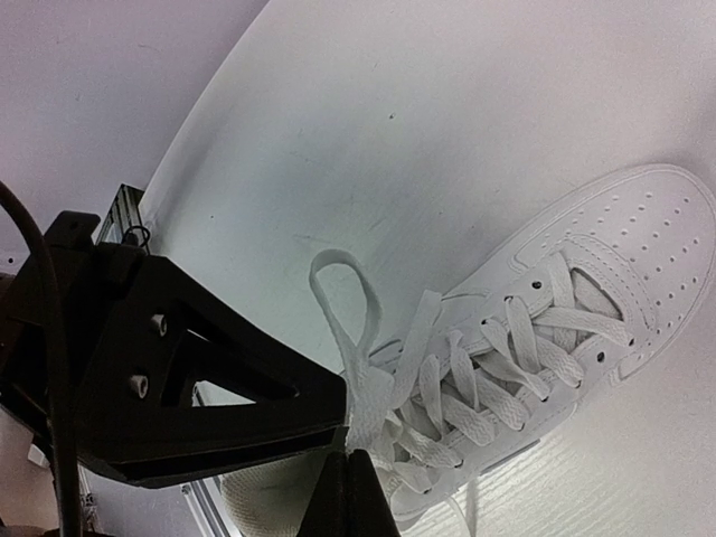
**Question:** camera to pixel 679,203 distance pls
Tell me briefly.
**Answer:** Close to 12.0 cm.

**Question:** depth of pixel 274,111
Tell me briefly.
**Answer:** Roughly 38.0 cm from the viewpoint.

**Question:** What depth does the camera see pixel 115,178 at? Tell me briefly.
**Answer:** It's roughly 54.0 cm from the lens.

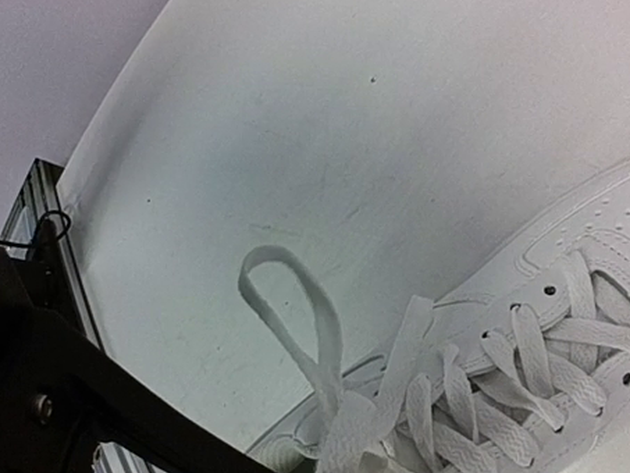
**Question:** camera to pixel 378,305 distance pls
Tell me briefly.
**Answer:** Close to 25.7 cm.

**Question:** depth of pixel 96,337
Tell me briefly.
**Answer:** Roughly 43.0 cm from the viewpoint.

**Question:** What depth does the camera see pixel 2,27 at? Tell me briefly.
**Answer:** It's roughly 42.9 cm from the lens.

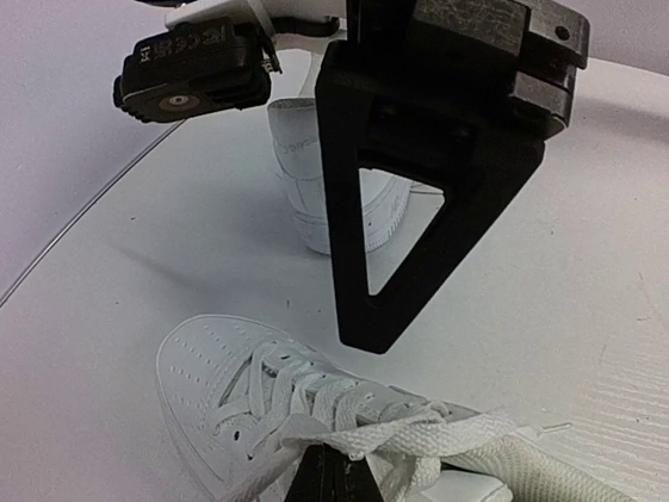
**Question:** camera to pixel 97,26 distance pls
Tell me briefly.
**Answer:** Close to 41.7 cm.

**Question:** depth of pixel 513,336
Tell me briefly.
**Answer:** Roughly 22.2 cm from the viewpoint.

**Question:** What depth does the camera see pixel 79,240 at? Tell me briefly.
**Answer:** It's roughly 39.8 cm from the lens.

